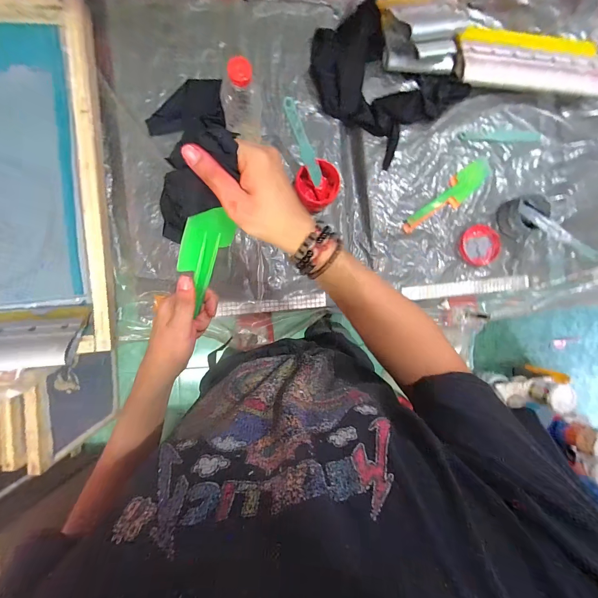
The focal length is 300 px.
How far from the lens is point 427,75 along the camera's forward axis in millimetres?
690

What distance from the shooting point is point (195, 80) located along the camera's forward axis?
61.7 centimetres

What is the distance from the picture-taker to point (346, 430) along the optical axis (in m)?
0.254

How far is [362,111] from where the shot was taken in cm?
65.7

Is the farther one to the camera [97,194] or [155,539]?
[97,194]

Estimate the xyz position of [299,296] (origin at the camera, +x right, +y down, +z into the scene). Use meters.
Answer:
(0.000, -0.006, 0.651)

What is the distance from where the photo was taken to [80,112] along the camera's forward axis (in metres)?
0.553

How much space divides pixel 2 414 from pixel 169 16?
1211 millimetres

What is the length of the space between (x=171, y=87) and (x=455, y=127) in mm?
630

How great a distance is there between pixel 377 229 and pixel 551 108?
22.30 inches

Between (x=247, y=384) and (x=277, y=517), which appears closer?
(x=277, y=517)

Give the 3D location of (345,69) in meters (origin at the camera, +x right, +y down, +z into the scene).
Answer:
(0.100, -0.495, 0.650)

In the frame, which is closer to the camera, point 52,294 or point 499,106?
point 52,294

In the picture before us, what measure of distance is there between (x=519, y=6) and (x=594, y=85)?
256mm

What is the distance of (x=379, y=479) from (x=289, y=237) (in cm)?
21.5

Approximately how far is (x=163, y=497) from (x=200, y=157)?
0.269 m

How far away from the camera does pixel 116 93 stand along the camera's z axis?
0.590 metres

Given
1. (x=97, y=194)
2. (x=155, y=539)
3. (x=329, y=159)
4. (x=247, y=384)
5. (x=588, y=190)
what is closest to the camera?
(x=155, y=539)

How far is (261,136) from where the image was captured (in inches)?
25.10

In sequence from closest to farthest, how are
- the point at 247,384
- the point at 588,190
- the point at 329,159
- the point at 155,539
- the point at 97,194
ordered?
the point at 155,539 → the point at 247,384 → the point at 97,194 → the point at 329,159 → the point at 588,190

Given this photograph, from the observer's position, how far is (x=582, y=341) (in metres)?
1.833

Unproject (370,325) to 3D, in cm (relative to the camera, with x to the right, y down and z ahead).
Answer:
(8.4, 3.1, 35.5)

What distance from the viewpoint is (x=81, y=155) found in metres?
0.550
